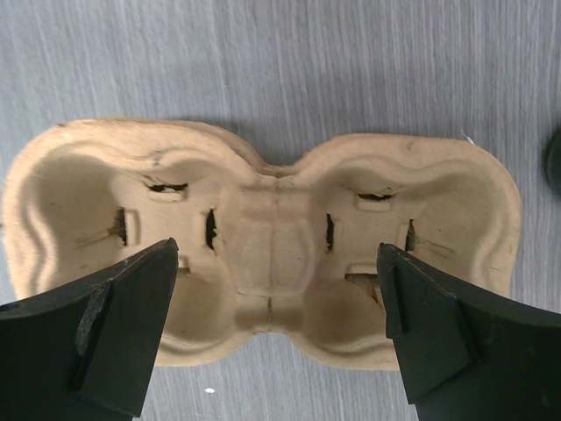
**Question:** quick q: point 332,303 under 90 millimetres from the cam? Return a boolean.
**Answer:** False

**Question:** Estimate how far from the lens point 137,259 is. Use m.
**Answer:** 0.117 metres

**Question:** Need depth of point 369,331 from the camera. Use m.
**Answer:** 0.159 metres

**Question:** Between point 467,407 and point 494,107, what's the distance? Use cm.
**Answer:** 18.8 centimetres

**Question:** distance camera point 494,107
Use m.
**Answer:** 0.207 metres

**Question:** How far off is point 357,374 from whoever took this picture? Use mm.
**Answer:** 238 millimetres

